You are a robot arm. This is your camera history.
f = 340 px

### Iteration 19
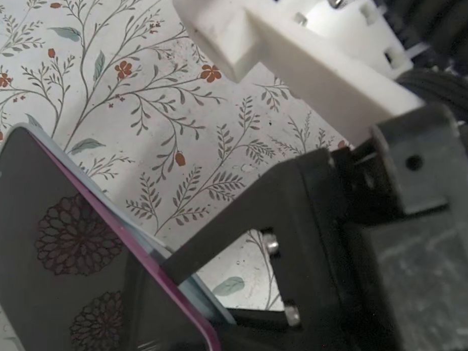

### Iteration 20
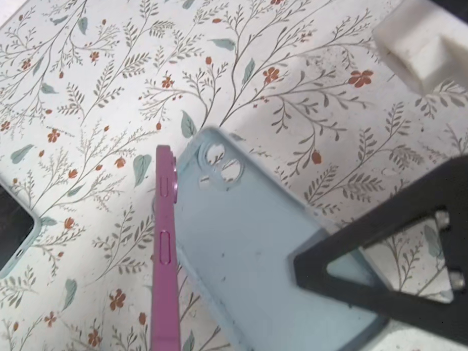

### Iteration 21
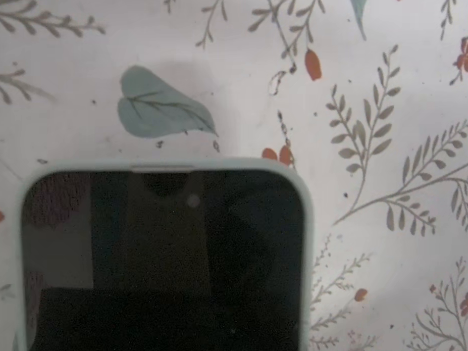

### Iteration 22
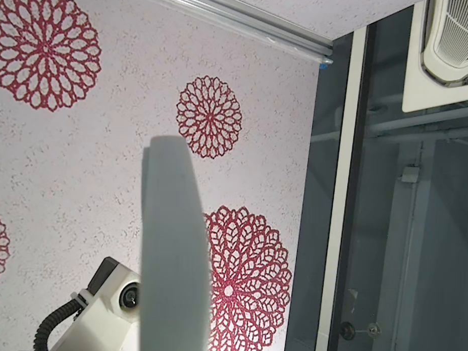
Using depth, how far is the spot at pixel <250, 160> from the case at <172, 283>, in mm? 802 mm
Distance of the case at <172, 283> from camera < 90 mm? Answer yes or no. yes
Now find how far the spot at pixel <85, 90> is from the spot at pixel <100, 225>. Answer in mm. 252 mm
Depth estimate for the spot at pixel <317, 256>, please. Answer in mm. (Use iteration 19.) 102 mm
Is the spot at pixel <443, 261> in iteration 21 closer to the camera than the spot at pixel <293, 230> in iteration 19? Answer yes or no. no
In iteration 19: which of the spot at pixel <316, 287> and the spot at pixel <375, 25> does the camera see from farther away the spot at pixel <375, 25>
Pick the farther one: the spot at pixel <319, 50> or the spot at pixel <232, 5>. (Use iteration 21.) the spot at pixel <319, 50>
